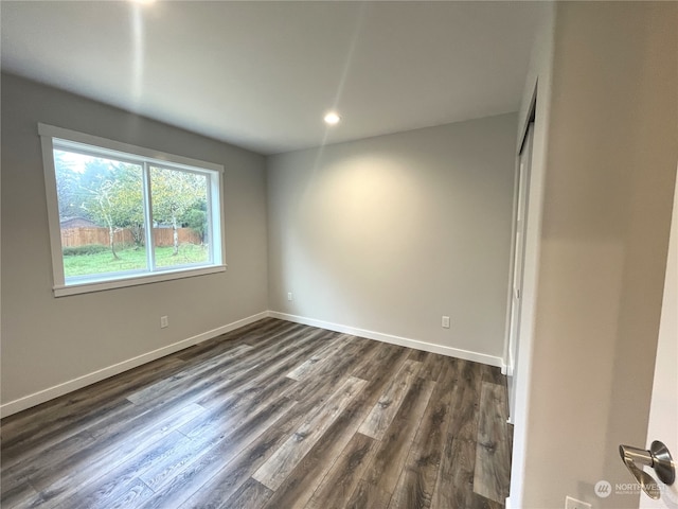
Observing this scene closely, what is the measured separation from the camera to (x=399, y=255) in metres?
3.25

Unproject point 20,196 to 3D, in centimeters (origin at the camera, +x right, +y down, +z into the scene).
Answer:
(-235, -43, 207)

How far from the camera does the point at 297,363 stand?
2.91m

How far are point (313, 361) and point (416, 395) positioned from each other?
1.11m

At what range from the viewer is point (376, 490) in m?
1.48

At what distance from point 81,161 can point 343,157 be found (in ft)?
8.50

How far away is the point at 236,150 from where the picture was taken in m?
3.75

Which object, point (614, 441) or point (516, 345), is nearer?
point (614, 441)

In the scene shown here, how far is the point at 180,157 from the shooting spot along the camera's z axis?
3.10m

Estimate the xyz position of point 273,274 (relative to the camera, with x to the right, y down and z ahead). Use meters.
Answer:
(-1.01, 0.30, 4.33)

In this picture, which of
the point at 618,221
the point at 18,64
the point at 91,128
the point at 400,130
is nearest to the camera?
the point at 618,221

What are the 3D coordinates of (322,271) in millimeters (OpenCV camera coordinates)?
(-225, 240, 3838)

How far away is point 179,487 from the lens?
1.51 m

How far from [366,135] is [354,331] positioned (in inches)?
95.3

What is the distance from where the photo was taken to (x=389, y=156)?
3223 mm

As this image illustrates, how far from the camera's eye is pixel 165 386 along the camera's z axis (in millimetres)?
2479

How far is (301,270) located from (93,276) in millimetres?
2254

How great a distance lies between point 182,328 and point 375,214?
8.57ft

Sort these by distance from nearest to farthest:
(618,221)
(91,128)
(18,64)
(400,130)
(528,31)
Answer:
(618,221) → (528,31) → (18,64) → (91,128) → (400,130)

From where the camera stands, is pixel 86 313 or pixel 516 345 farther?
pixel 86 313

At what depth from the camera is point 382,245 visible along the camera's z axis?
3346 mm

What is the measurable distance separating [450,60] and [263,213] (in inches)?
123

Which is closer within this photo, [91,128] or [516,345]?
[516,345]
